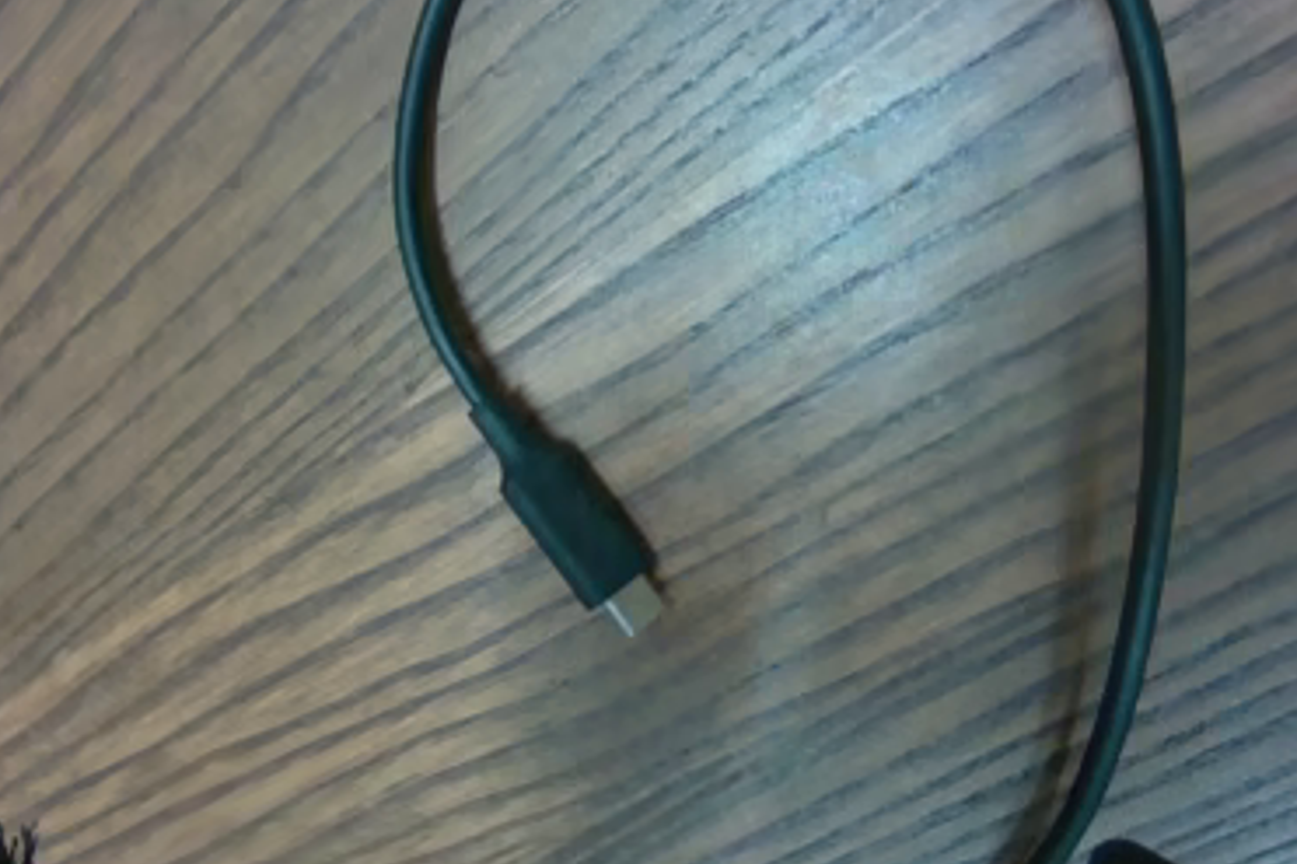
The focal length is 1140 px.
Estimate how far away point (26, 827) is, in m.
0.228
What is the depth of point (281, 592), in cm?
19.5
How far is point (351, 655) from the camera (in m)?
0.193
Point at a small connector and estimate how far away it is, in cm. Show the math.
Position in the image: (589, 536)
Endpoints: (500, 418), (650, 621)
Size in the image = √((650 − 500)² + (621 − 418)²) = 252 px
Actual size ≈ 3.8 cm
Distance = focal length × actual size / size in the image = 1140 × 3.8 / 252 = 17.2 cm
